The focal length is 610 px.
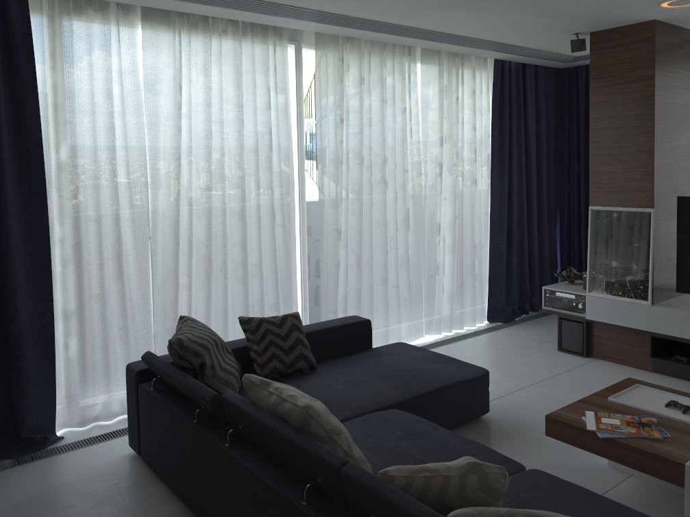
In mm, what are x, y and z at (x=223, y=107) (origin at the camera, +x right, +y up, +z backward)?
(-834, 1033, -4061)

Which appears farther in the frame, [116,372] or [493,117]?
[493,117]

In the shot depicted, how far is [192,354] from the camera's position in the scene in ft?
9.72

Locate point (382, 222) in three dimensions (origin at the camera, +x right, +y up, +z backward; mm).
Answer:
(306, 301, -4994)

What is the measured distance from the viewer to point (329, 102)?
15.1 ft

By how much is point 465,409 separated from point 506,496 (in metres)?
1.29

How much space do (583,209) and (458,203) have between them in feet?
5.22

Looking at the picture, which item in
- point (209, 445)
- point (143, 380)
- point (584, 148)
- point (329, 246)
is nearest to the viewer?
point (209, 445)

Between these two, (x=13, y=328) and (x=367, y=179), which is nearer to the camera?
(x=13, y=328)

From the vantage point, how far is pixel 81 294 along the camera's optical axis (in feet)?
11.9

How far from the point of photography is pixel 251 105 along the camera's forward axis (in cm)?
421

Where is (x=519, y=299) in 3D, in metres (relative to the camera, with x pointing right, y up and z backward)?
(1.79, -0.42, -6.29)

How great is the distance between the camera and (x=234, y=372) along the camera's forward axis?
3.17 meters

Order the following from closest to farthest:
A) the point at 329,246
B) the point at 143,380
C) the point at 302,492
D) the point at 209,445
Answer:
the point at 302,492
the point at 209,445
the point at 143,380
the point at 329,246

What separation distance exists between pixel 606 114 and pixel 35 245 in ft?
13.2

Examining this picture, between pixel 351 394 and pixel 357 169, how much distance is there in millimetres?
2041

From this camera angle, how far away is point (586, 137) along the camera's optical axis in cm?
619

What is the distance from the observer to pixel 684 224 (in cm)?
435

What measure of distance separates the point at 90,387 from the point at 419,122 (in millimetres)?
3237

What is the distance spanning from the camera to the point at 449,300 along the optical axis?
560 centimetres

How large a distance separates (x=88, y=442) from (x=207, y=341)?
1104 millimetres

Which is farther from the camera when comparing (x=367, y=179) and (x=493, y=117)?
(x=493, y=117)

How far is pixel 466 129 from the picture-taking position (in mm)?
5560
